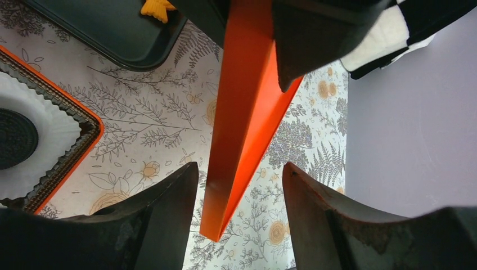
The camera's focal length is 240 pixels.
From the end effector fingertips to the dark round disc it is 0.178 meters.
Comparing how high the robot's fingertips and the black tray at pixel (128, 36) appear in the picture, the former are lower.
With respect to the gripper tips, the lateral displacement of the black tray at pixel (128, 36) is 0.119 meters to the left.
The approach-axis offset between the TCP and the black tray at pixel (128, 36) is 0.165 meters.
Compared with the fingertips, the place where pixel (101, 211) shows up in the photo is lower.
